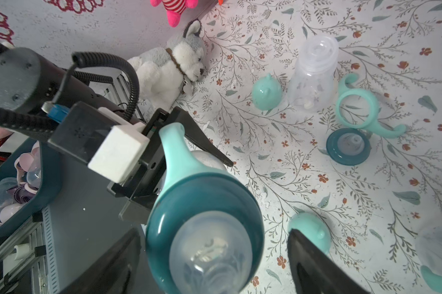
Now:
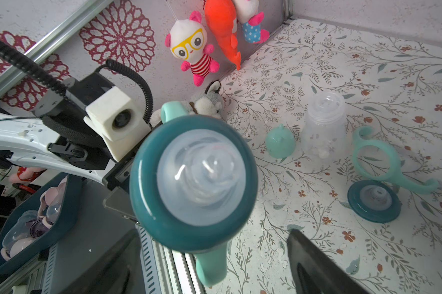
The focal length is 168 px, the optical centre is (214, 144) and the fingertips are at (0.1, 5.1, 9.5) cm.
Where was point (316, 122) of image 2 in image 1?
[307, 72]
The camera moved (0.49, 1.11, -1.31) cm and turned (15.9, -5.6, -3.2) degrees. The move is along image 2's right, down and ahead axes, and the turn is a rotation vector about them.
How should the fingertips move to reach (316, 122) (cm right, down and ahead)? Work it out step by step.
Match in image 1: (307, 72)
Lens distortion: small
Corrected for the turn = (307, 72) rotated by (-15.9, 5.6, 3.2) degrees = (325, 125)
Parallax in x = 325 - 316 = 9 px, too small to triangulate
Depth by eye: about 28.2 cm
Right of the camera: about 17.3 cm
Down from the camera: about -3.4 cm
Offset = (right, down, depth) - fingertips = (17.3, -3.4, 28.2) - (0.1, 5.1, 9.5) = (17.2, -8.5, 18.7) cm
If I closed now, would that point be between the fingertips? no
